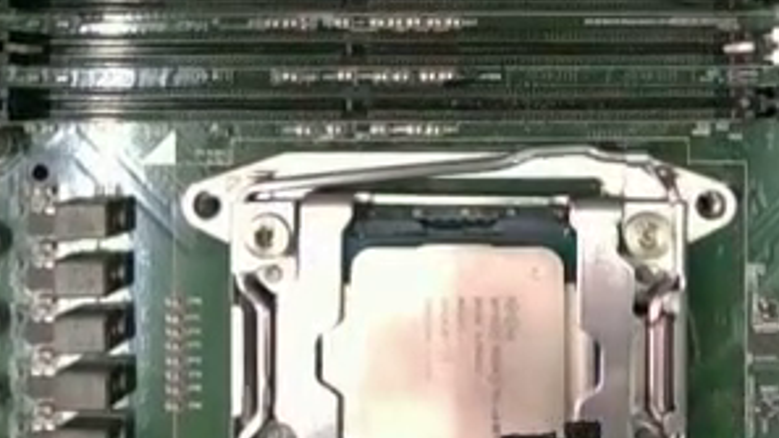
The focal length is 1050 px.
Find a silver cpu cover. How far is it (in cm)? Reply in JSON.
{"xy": [392, 355], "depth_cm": 18.7}
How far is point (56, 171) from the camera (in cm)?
19.5
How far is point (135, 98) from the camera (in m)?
0.194
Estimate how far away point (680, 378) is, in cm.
18.9
